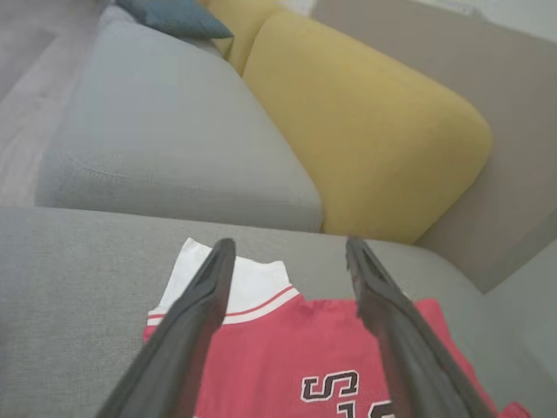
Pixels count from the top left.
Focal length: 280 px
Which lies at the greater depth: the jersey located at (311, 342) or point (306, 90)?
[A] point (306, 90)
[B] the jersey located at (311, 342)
A

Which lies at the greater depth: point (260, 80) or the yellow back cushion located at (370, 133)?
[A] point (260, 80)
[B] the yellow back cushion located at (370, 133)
A

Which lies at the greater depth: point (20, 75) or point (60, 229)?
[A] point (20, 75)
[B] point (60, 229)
A

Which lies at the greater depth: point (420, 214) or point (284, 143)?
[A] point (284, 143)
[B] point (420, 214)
A

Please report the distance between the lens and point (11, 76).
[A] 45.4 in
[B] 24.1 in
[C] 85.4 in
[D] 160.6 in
A

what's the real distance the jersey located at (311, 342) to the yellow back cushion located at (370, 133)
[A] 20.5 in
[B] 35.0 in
A

